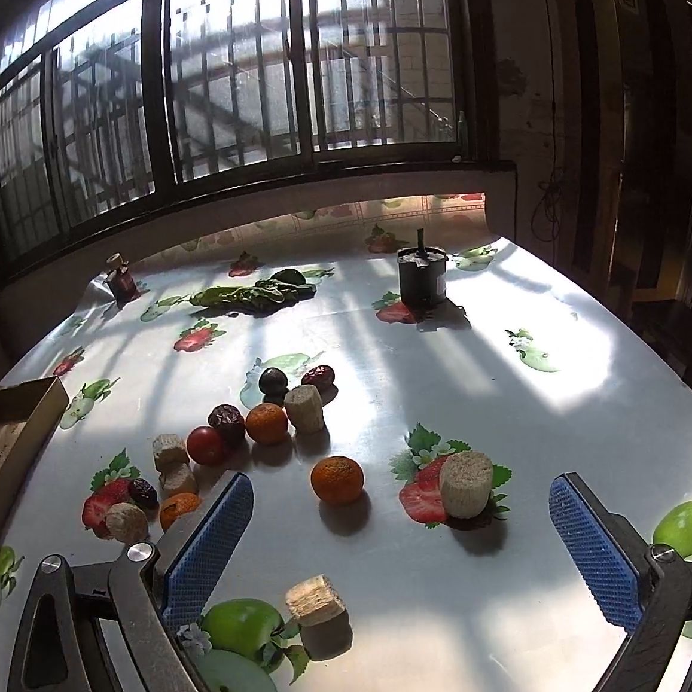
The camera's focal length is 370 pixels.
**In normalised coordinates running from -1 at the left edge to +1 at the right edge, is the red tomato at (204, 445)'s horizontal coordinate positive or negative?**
Negative

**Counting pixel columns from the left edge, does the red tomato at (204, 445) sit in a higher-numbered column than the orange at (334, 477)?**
No

